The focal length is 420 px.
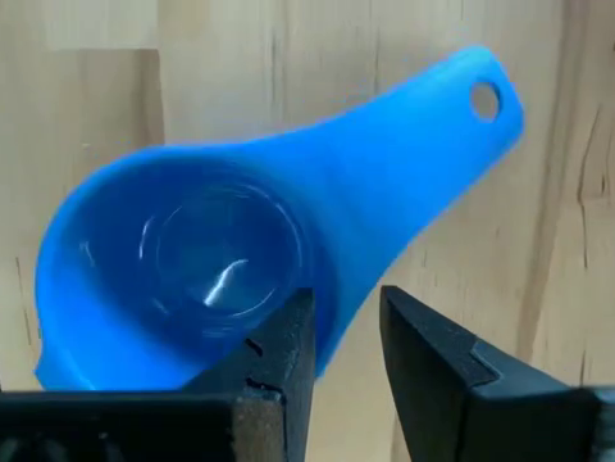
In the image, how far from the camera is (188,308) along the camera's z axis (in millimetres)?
146

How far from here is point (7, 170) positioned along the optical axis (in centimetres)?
16.6

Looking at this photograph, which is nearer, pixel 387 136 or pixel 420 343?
pixel 420 343

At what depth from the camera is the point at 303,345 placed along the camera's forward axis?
0.242 feet

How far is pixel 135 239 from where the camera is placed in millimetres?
138

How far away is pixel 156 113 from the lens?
14.7 centimetres

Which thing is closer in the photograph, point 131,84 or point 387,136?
point 387,136

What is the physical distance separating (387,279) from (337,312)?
40 millimetres

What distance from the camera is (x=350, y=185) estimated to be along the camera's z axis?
0.108m

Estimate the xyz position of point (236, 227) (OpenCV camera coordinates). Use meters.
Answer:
(-0.024, -0.001, 0.142)

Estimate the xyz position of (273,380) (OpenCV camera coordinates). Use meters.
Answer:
(-0.005, 0.022, 0.060)

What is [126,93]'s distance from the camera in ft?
0.484

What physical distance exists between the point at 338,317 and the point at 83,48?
12.9cm

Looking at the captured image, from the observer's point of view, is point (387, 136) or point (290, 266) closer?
point (387, 136)

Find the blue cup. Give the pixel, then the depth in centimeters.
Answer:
(204, 275), 14.7 centimeters

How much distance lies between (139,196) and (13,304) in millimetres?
104

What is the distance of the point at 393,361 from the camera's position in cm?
9.2

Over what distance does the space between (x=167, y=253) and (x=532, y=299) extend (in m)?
0.126
